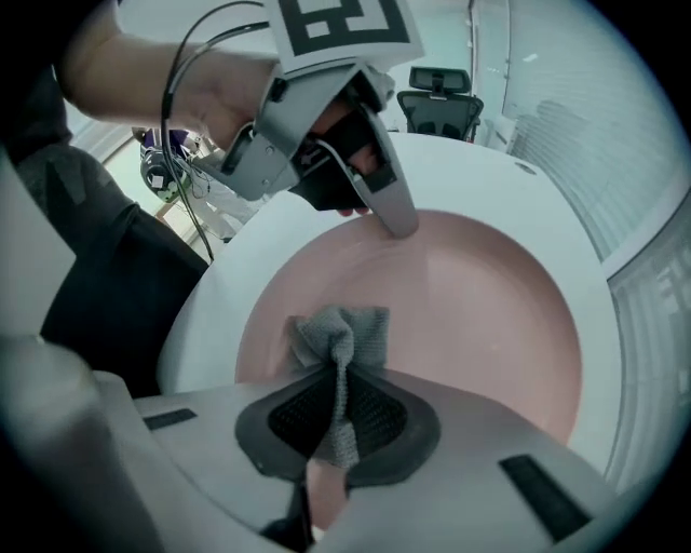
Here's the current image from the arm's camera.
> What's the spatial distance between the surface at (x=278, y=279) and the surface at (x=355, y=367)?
3.7 inches
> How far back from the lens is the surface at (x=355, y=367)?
3.8 inches
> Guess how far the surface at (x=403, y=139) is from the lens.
14.2 inches
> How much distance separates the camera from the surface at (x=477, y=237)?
4.9 inches
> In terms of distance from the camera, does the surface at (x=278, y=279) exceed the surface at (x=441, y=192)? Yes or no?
no
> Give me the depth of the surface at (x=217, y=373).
5.1 inches
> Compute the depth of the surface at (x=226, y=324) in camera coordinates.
6.1 inches
